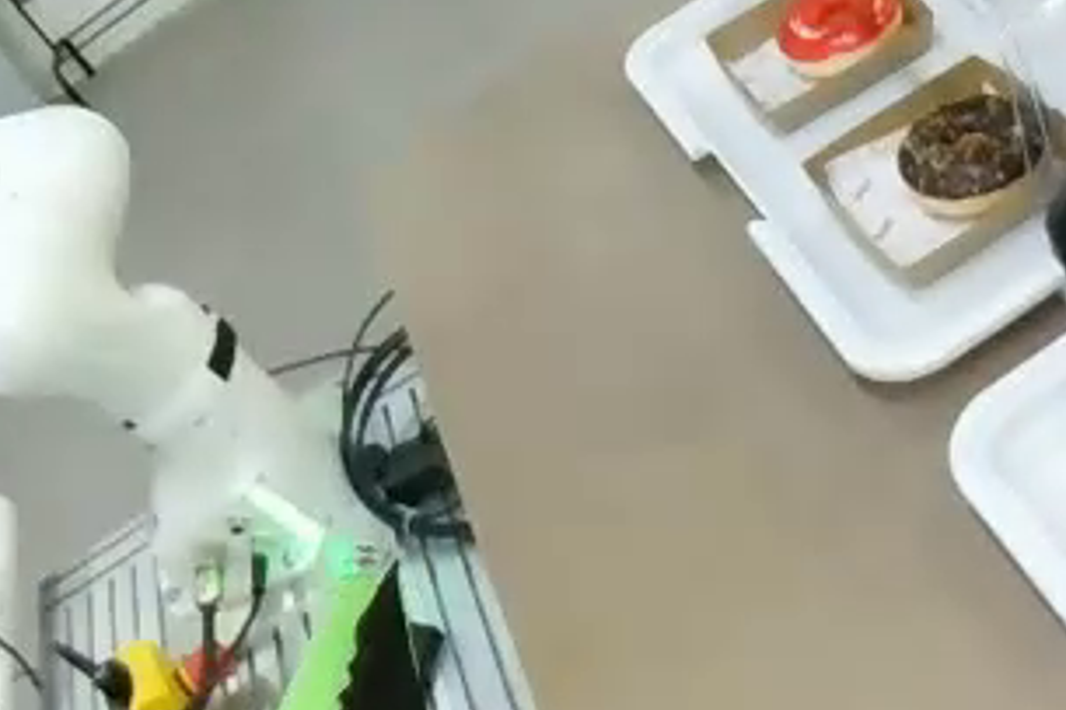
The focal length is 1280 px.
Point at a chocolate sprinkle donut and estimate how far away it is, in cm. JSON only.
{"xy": [973, 148], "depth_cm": 75.7}
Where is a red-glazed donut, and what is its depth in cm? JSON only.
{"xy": [840, 19], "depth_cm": 90.8}
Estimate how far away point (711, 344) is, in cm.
79.0
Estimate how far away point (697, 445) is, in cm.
73.8
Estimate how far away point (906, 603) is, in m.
0.611
